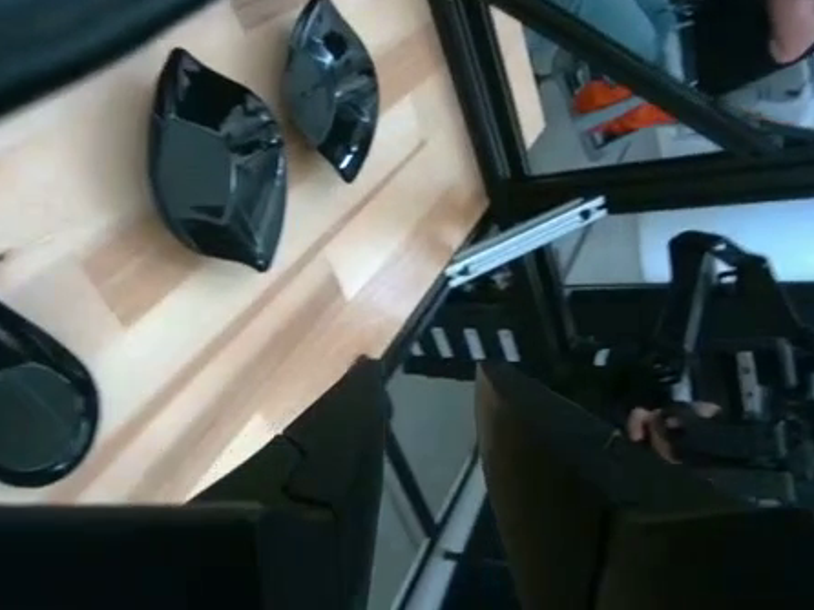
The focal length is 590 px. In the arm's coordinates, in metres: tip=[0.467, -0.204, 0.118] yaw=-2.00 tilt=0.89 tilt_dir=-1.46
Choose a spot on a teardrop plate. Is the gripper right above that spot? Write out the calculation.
Teardrop plate: pixel (10, 382)
Spot straight below the gripper: (73, 358)
Error right in the picture ~ -0.024 m
Error up in the picture ~ -0.009 m
Picture right, in the arm's axes = (cos(yaw), sin(yaw)) = (cos(-2.00), sin(-2.00)) = (-0.416, -0.909)
Picture up, in the arm's axes = (-sin(yaw), cos(yaw)) = (0.909, -0.416)
Move = error right * picture right + error up * picture up = -0.024 * (-0.416, -0.909) + (-0.009) * (0.909, -0.416) = (0.002, 0.026) m
New position = tip + move = (0.467, -0.204) + (0.002, 0.026) = (0.469, -0.178) m
Distance to move = sqrt(0.002**2 + 0.026**2) = 0.026 m
Lined up (within 0.02 m)? 0.026 >= 0.02, so no
